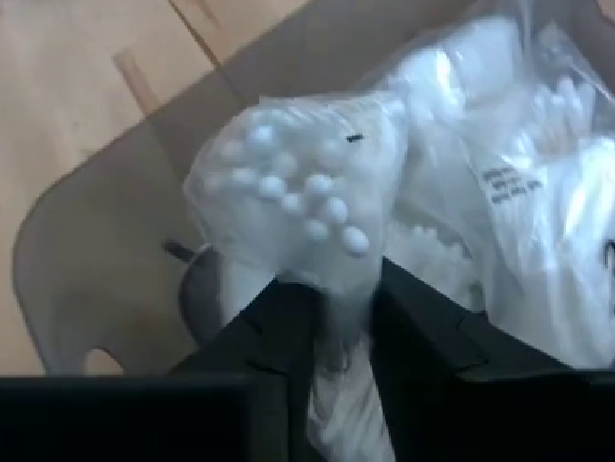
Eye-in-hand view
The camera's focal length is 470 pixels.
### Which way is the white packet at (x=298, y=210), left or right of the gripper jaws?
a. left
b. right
a

